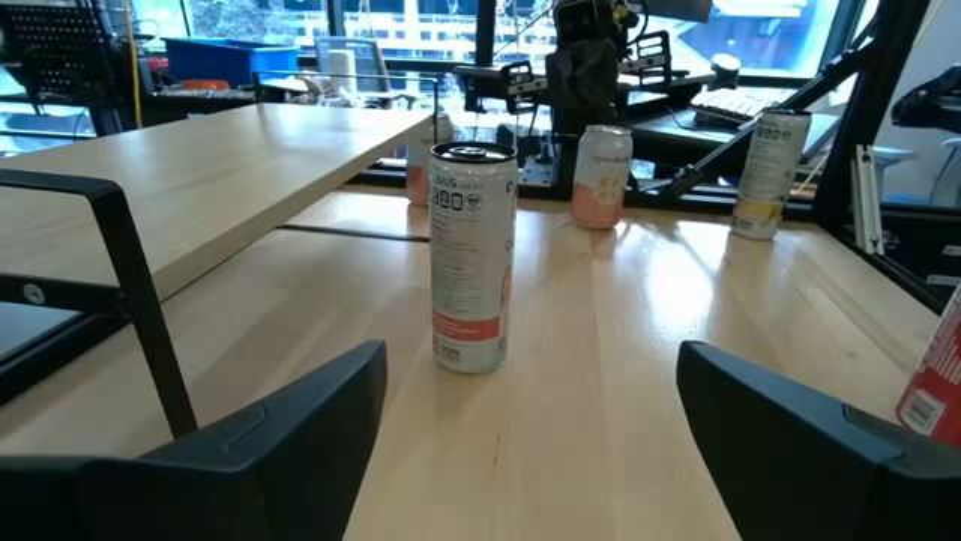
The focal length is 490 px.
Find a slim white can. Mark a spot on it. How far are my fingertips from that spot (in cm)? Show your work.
Where the fingertips would meet: at (529, 360), depth ≈ 11.0 cm
Slim white can: at (605, 148), depth ≈ 57.8 cm
Ahead = object depth − fingertip depth = 57.8 − 11.0 = 46.8 cm
Right of the fingertips ≈ 13.4 cm
Down from the fingertips ≈ -17.1 cm
Total distance = √(ahead² + right² + down²) = √(46.8² + 13.4² + (-17.1)²) = 51.6 cm
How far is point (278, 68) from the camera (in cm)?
249.9
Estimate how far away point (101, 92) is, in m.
2.054
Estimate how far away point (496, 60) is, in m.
1.200
